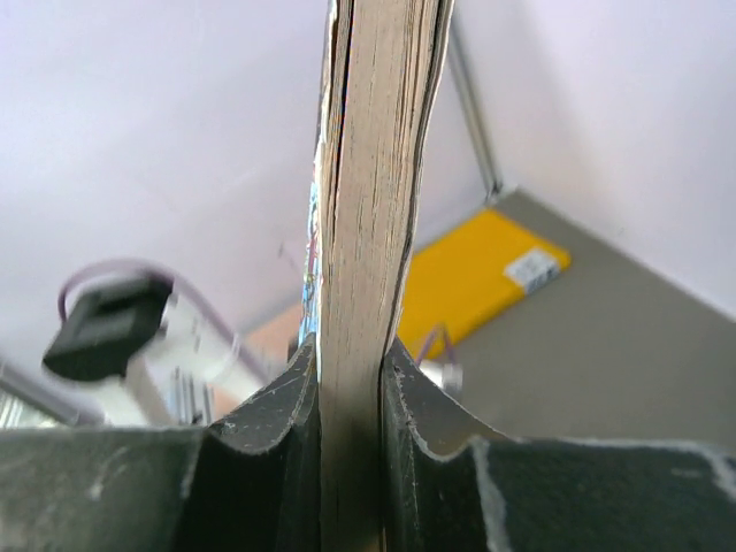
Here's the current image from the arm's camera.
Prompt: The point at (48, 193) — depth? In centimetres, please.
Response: 70.8

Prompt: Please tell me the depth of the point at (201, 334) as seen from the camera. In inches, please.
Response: 19.2

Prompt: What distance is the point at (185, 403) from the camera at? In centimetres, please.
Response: 87.8

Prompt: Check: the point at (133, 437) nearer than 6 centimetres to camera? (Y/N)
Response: Y.

